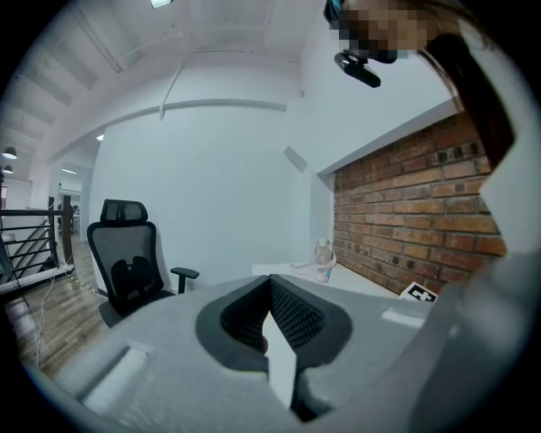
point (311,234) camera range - 90 cm
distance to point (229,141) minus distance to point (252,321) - 87 cm
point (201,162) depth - 91 cm
